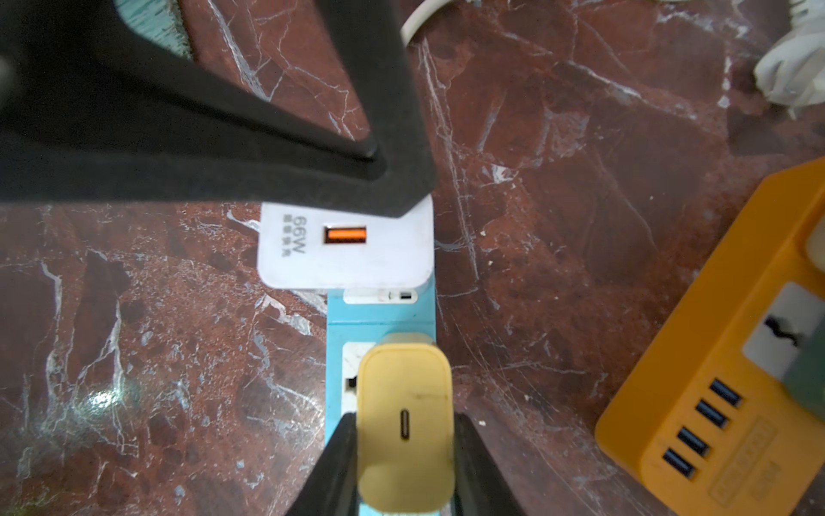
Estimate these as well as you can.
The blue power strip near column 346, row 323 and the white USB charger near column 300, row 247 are 2 in apart.
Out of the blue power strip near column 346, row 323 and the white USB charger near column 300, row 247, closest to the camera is the white USB charger.
